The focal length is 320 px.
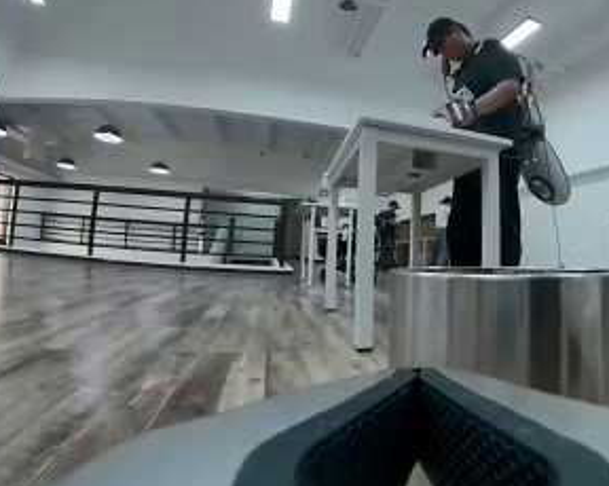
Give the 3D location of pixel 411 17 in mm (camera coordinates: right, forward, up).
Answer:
(1242, 3538, 3050)

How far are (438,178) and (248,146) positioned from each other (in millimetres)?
5264

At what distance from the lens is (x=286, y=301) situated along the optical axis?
6.895ft

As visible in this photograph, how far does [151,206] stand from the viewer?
526.6cm

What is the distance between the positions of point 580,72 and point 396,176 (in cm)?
423.3

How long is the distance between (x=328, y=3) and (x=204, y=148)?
3715 millimetres

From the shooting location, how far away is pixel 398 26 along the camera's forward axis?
375.6cm

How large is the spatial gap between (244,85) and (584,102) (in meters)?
4.858

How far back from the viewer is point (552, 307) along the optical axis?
17.7 centimetres

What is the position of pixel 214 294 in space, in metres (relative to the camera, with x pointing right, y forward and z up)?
(-0.613, 2.249, -0.348)

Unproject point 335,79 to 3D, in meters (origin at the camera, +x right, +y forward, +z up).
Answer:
(0.359, 4.594, 2.510)

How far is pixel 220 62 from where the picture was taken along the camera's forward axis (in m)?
4.378

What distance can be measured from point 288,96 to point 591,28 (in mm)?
4292

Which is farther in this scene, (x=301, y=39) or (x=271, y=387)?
(x=301, y=39)

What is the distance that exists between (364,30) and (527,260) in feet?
14.709

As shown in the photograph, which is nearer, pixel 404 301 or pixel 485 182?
pixel 404 301

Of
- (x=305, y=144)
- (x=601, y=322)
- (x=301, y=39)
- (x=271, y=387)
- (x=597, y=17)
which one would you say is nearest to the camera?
(x=601, y=322)

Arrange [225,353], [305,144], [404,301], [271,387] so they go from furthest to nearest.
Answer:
[305,144]
[225,353]
[271,387]
[404,301]

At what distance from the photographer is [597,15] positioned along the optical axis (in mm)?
2190

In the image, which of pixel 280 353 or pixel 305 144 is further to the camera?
pixel 305 144

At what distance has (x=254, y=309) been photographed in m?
1.772

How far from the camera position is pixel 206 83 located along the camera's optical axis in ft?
14.284

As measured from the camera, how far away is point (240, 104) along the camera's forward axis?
439.3 cm
